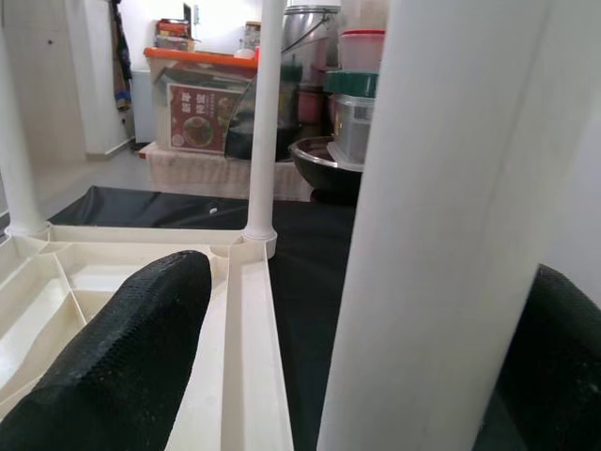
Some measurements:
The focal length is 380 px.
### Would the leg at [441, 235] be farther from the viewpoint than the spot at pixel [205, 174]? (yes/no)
No

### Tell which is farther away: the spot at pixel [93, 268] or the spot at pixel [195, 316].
The spot at pixel [93, 268]

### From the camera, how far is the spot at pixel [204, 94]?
Approximately 1057 millimetres

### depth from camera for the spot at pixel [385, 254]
Approximately 66 millimetres

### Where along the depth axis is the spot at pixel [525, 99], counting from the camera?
Approximately 58 millimetres

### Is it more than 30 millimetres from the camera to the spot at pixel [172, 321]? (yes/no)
Yes

